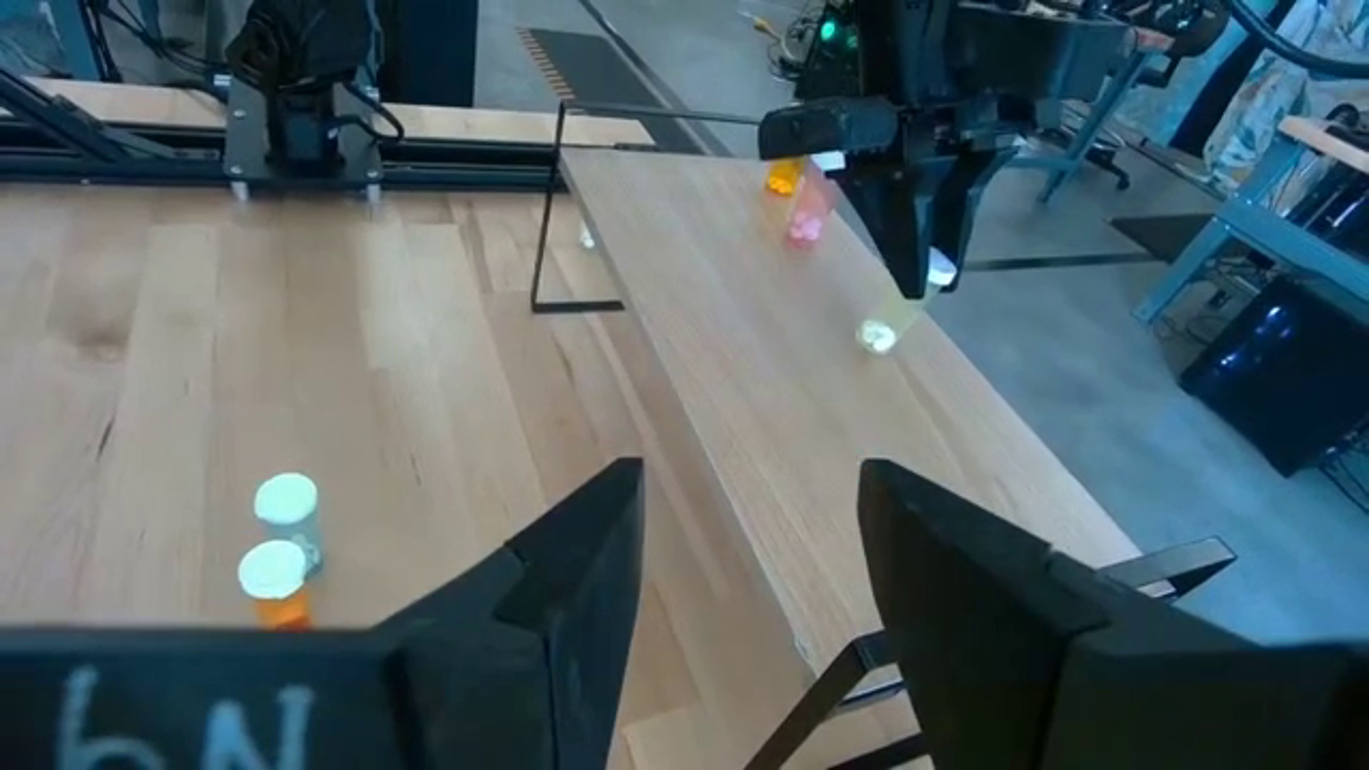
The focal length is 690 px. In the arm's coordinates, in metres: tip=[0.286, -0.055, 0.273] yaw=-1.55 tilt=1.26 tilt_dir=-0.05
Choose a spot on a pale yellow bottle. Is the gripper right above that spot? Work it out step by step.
Pale yellow bottle: at (882, 330)
Spot straight below the gripper: below the picture
Offset right in the picture ≈ 0.136 m
Offset up in the picture ≈ 0.259 m
Picture right, in the arm's axes = (cos(yaw), sin(yaw)) = (cos(-1.55), sin(-1.55)) = (0.021, -1.000)
Picture up, in the arm's axes = (-sin(yaw), cos(yaw)) = (1.000, 0.021)
Move = offset right * picture right + offset up * picture up = 0.136 * (0.021, -1.000) + 0.259 * (1.000, 0.021) = (0.262, -0.131) m
New position = tip + move = (0.286, -0.055) + (0.262, -0.131) = (0.548, -0.186) m
Distance to move = sqrt(0.262^2 + (-0.131)^2) = 0.293 m
Lined up (within 0.02 m)? 0.293 >= 0.02, so no
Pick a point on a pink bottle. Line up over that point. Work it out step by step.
Pink bottle: at (816, 199)
Spot straight below the gripper: below the picture
Offset right in the picture ≈ 0.100 m
Offset up in the picture ≈ 0.359 m
Picture right, in the arm's axes = (cos(yaw), sin(yaw)) = (cos(-1.55), sin(-1.55)) = (0.021, -1.000)
Picture up, in the arm's axes = (-sin(yaw), cos(yaw)) = (1.000, 0.021)
Move = offset right * picture right + offset up * picture up = 0.100 * (0.021, -1.000) + 0.359 * (1.000, 0.021) = (0.361, -0.092) m
New position = tip + move = (0.286, -0.055) + (0.361, -0.092) = (0.647, -0.147) m
Distance to move = sqrt(0.361^2 + (-0.092)^2) = 0.373 m
Lined up already (within 0.02 m)? 0.373 >= 0.02, so no
